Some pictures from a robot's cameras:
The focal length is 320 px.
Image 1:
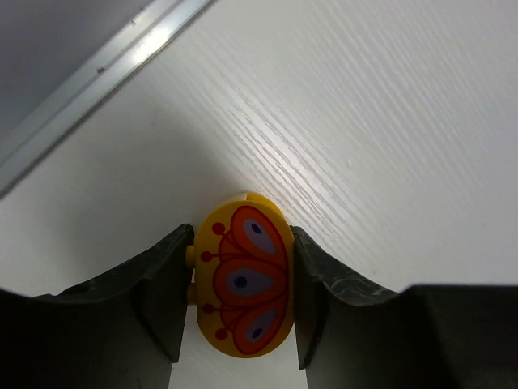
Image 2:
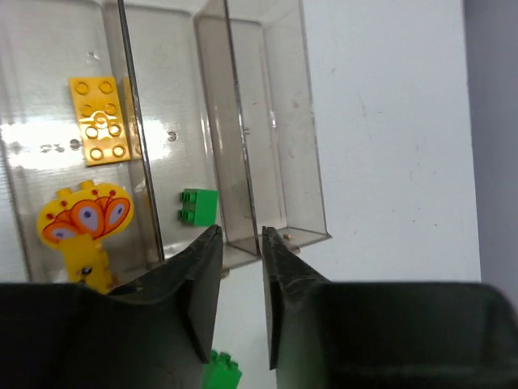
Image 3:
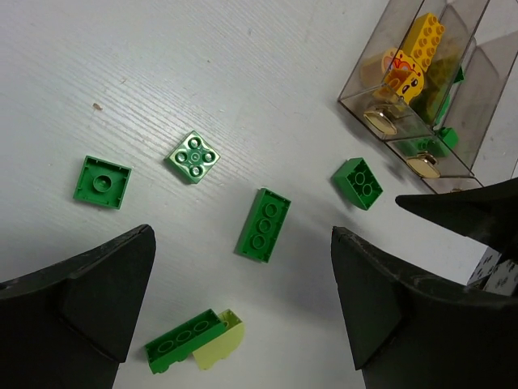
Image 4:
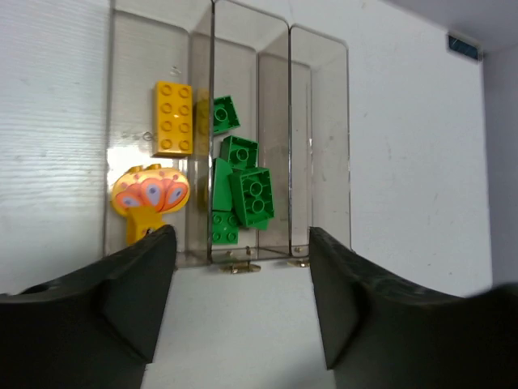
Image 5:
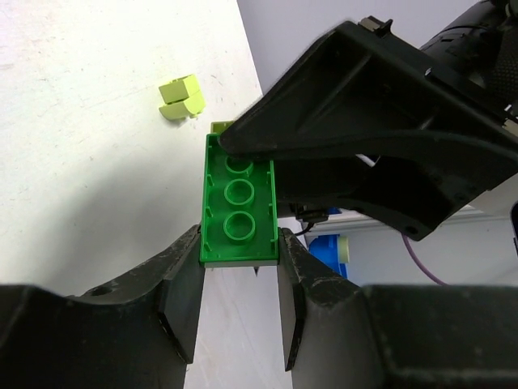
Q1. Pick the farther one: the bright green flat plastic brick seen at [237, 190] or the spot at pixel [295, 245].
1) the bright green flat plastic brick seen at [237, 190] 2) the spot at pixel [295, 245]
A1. 1

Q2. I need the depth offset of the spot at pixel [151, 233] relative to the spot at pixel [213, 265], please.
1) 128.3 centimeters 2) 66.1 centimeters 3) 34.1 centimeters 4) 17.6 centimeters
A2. 4

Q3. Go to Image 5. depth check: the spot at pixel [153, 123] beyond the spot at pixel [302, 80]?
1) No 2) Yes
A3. 2

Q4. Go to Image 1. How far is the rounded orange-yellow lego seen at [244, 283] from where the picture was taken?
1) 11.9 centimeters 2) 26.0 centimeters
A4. 1

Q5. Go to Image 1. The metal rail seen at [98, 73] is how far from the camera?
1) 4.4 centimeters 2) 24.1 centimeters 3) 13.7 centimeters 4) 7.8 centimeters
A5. 3

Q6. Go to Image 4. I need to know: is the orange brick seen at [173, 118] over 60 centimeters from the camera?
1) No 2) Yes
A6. 1

